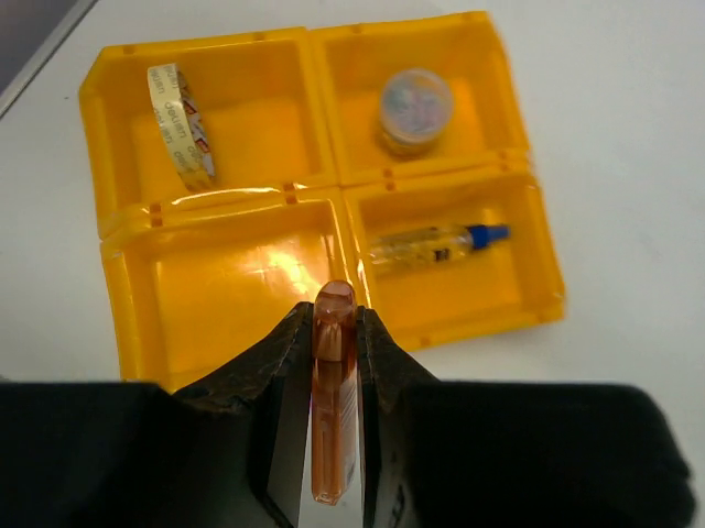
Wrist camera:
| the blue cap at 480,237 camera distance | 14.2 in. |
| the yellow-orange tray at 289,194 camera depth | 11.5 in. |
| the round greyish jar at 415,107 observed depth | 13.7 in. |
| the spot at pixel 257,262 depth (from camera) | 14.1 in. |
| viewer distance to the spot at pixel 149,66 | 11.8 in. |
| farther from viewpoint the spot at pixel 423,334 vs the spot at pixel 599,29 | The spot at pixel 599,29. |
